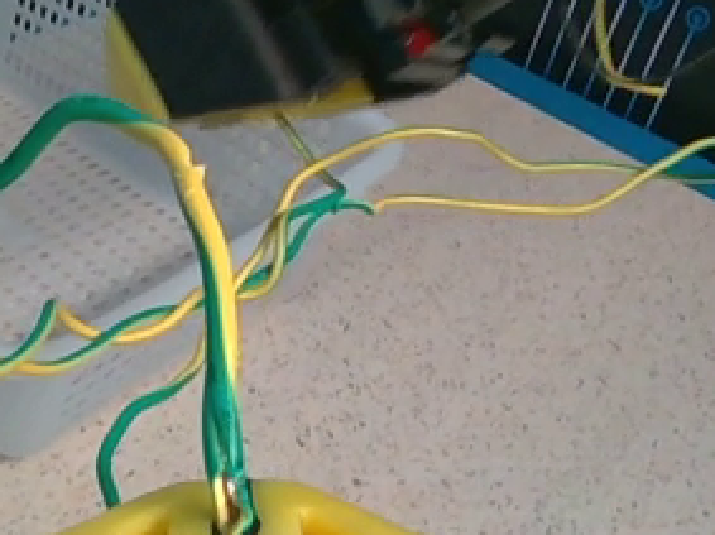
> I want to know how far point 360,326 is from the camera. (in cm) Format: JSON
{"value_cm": 53.4}
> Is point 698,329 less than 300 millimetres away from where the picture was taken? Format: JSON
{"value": false}
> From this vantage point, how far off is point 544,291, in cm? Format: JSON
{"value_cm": 59.3}
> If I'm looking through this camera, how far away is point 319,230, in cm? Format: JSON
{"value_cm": 59.0}
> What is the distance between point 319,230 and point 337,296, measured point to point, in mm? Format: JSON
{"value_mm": 56}
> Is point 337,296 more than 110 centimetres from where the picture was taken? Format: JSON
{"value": false}
